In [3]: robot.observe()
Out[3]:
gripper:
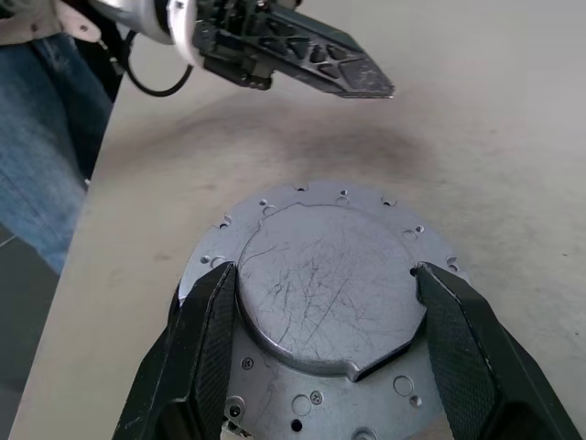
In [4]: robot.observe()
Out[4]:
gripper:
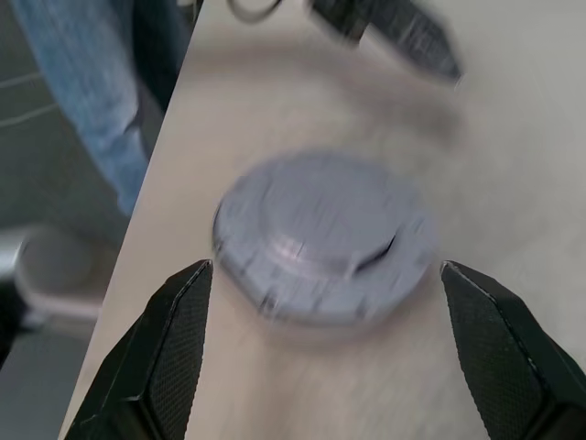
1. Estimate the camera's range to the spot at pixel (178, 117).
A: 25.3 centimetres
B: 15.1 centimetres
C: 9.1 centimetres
A
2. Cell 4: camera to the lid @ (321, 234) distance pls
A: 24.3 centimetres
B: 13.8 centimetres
B
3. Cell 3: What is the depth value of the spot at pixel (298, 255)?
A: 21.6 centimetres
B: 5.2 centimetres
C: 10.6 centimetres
C
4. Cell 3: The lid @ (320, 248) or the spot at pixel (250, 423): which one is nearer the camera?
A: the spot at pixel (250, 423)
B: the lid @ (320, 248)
A
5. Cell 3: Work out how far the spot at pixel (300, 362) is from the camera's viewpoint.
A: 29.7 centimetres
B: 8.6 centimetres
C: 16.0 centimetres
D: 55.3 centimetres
B
